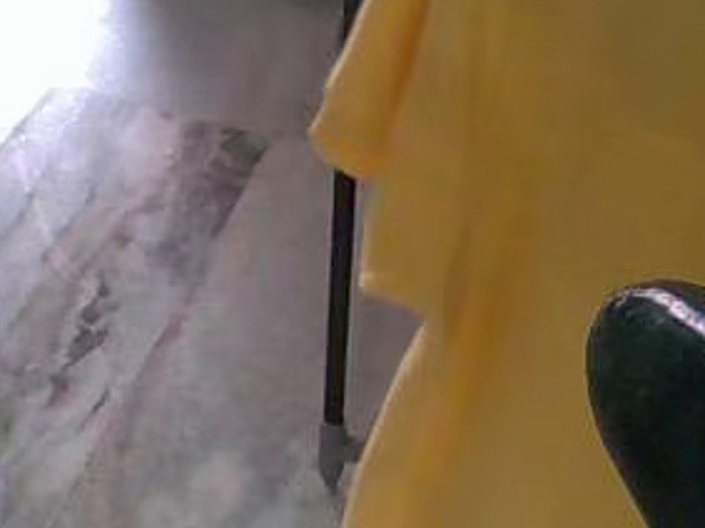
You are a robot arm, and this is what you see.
1. Relative to the camera, is the spot at pixel (325, 447) nearer than the spot at pixel (457, 334)? (Y/N)
N
2. Looking at this photo, what's the depth of the spot at pixel (397, 80)?
Approx. 16 inches
3. How far apart, point to point, are the spot at pixel (457, 334) and the spot at pixel (325, 447)?
Approx. 18 inches
